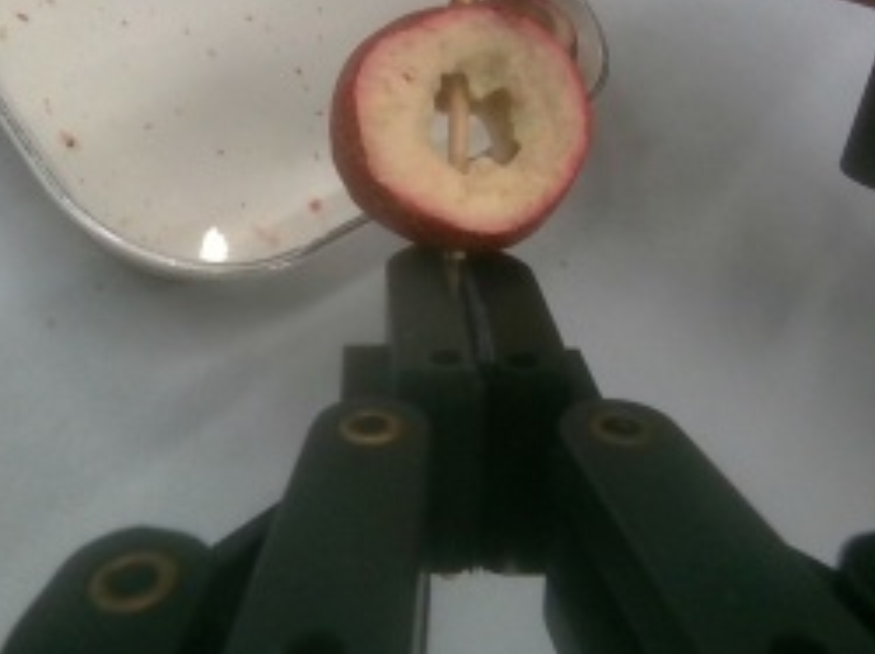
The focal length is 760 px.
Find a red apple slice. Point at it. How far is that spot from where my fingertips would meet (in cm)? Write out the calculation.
Where the fingertips would meet: at (443, 309), depth ≈ 11.4 cm
Red apple slice: at (467, 211), depth ≈ 8.7 cm
Forward = object depth − fingertip depth = 8.7 − 11.4 = -2.7 cm
Right of the fingertips ≈ 0.1 cm
Down from the fingertips ≈ -1.3 cm
Straight-line distance = √(forward² + right² + down²) = √((-2.7)² + 0.1² + (-1.3)²) = 3.0 cm
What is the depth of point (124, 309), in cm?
13.0
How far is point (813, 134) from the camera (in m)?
0.27
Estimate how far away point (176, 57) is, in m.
0.15
